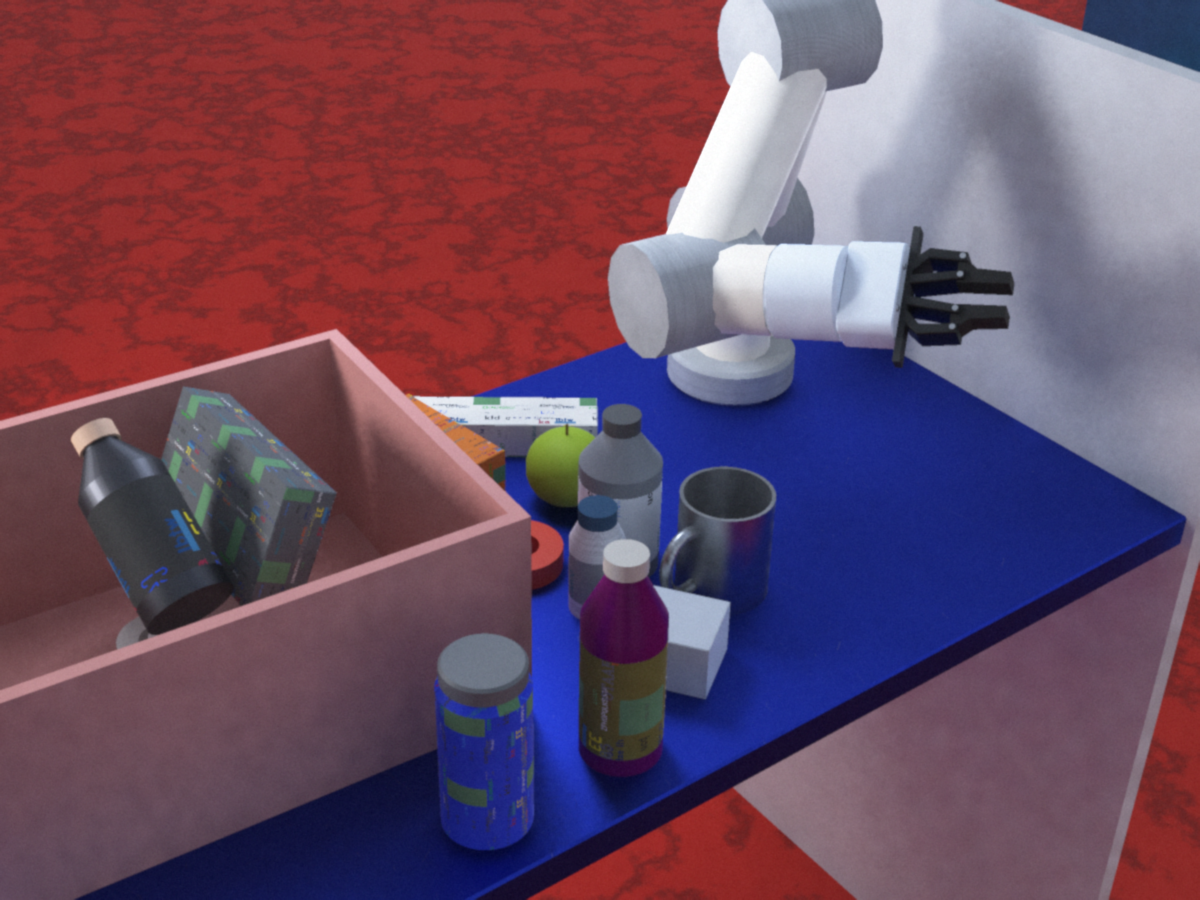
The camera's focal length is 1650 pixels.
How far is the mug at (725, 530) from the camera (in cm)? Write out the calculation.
True span ≈ 10.4 cm
Edges: (709, 596), (741, 469)
Span in the image = √((741 - 709)² + (596 - 469)²) = 131 px
Depth = focal length · true span / span in the image = 1650 · 10.4 / 131 = 131.0 cm
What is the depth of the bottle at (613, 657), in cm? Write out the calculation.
True span ≈ 5.8 cm
Edges: (579, 656), (666, 659)
Span in the image = √((666 - 579)² + (659 - 656)²) = 87 px
Depth = focal length · true span / span in the image = 1650 · 5.8 / 87 = 110.0 cm
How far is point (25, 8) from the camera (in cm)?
471.9
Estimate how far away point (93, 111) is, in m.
4.079
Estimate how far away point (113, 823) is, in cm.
102.6
